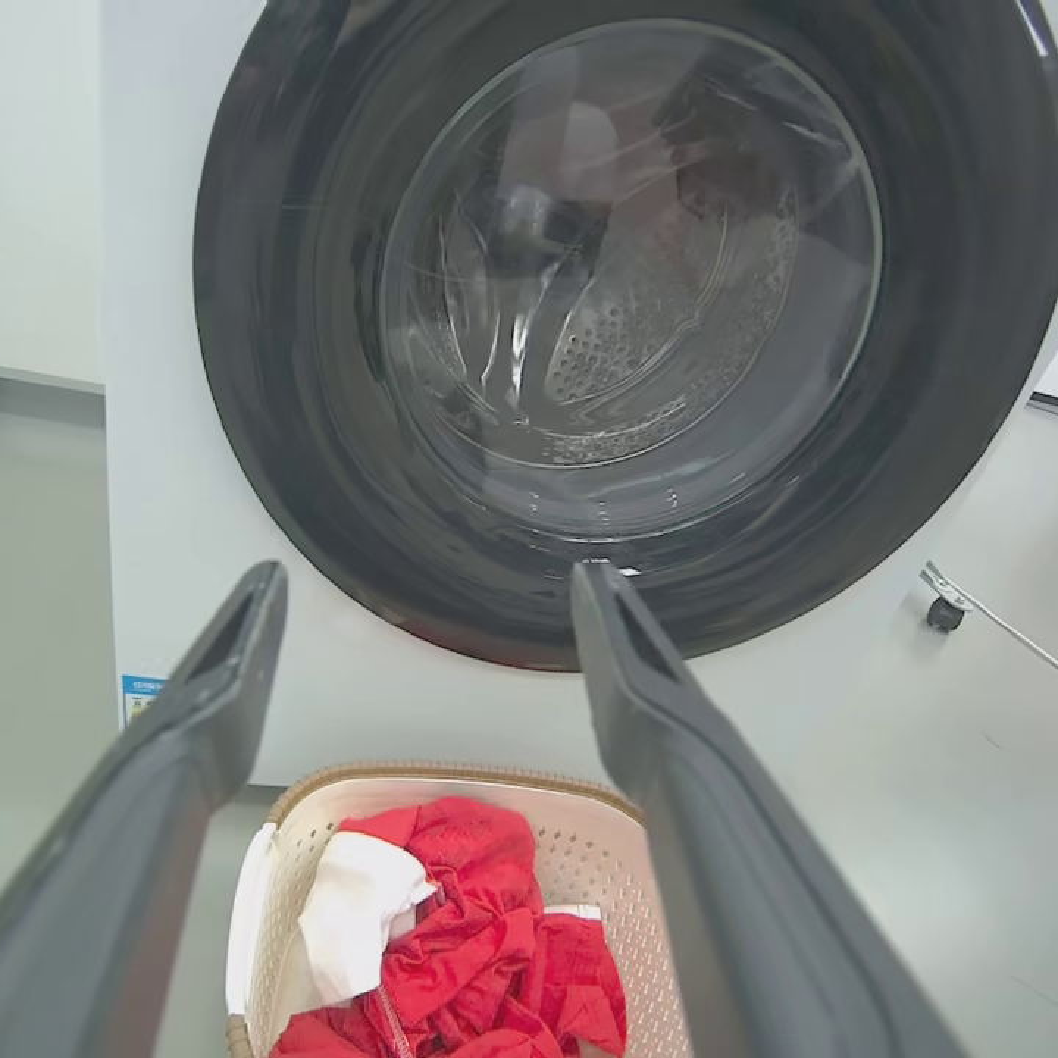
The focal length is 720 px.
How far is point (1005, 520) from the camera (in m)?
1.818
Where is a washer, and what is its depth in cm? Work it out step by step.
Location: (582, 269)
Endpoints: (108, 391), (1026, 391)
Size in pixels = 1026 - 108 = 918 px
True size ≈ 58.2 cm
Depth = focal length * true size / size in pixels = 720 * 58.2 / 918 = 45.6 cm
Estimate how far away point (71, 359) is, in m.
1.195
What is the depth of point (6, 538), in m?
0.946
